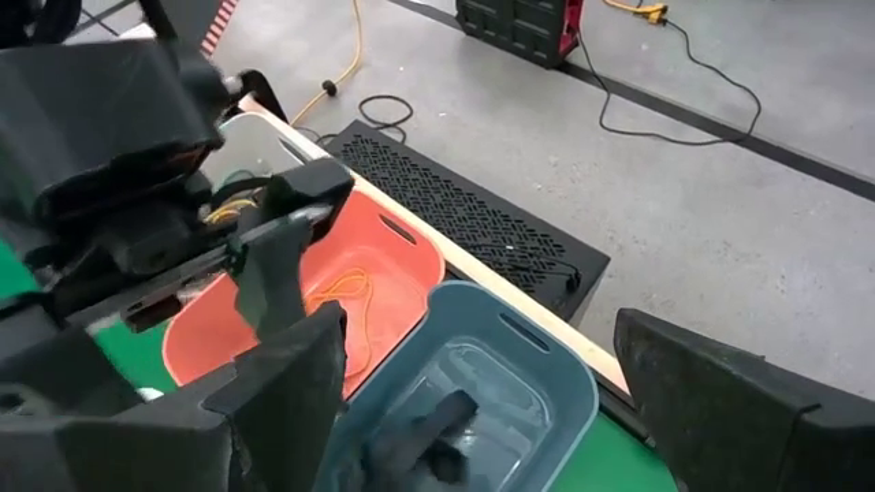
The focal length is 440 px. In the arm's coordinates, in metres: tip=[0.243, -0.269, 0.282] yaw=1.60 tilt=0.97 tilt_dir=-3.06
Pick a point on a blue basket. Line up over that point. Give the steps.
Blue basket: at (479, 350)
Spot straight below the gripper: (486, 476)
Gap right in the picture ≈ -0.002 m
Gap up in the picture ≈ 0.097 m
Picture right, in the arm's axes = (cos(yaw), sin(yaw)) = (cos(1.60), sin(1.60)) = (-0.029, 1.000)
Picture up, in the arm's axes = (-sin(yaw), cos(yaw)) = (-1.000, -0.029)
Move = gap right × picture right + gap up × picture up = -0.002 × (-0.029, 1.000) + 0.097 × (-1.000, -0.029) = (-0.097, -0.005) m
Goal = tip + move = (0.243, -0.269) + (-0.097, -0.005) = (0.146, -0.274) m
Distance to move = √((-0.097)² + (-0.005)²) = 0.097 m
Lined up before the move (within 0.02 m)? 0.097 ≥ 0.02, so no
